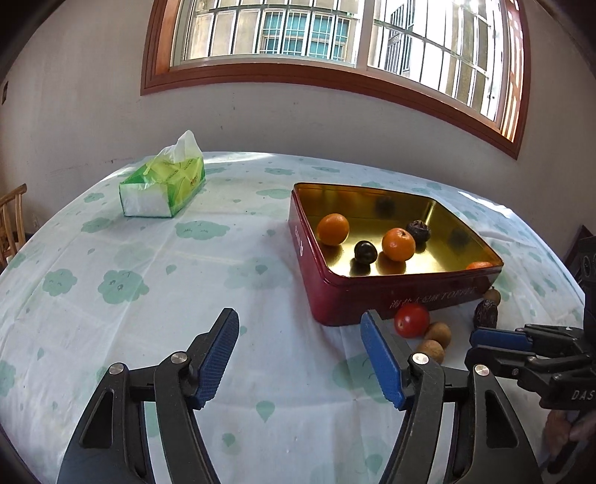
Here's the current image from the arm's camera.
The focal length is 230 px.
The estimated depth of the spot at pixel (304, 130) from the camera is 64.1 cm.
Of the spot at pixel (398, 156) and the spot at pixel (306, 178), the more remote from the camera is the spot at pixel (398, 156).
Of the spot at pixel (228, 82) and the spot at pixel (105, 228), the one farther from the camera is the spot at pixel (228, 82).
